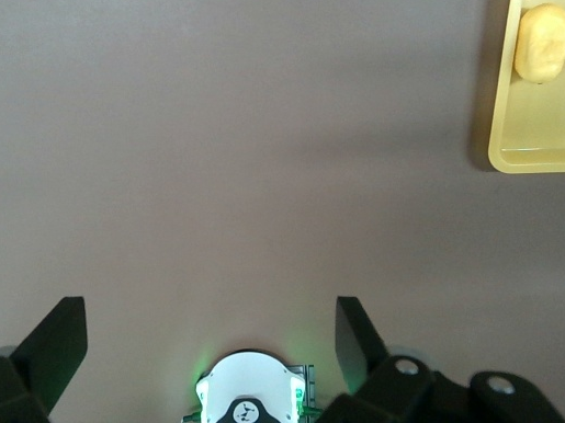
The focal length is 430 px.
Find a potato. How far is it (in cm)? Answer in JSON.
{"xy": [543, 43], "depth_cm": 49.6}
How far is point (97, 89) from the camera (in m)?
0.58
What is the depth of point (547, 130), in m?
0.57
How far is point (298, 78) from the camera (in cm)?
56.4
